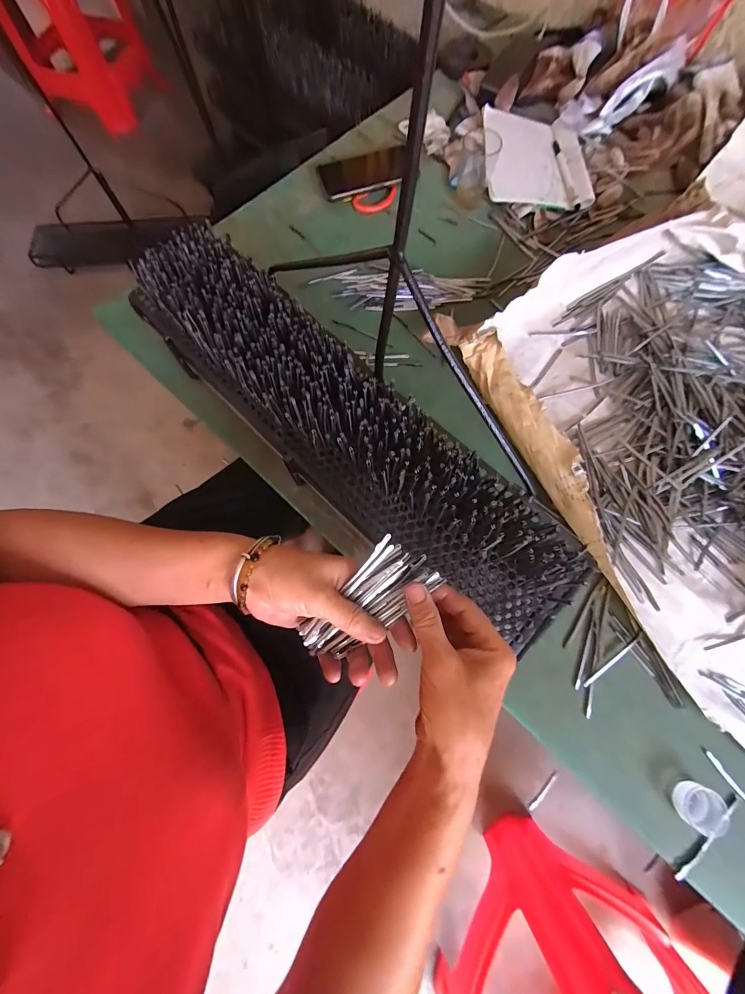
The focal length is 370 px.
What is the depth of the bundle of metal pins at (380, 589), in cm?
29.3
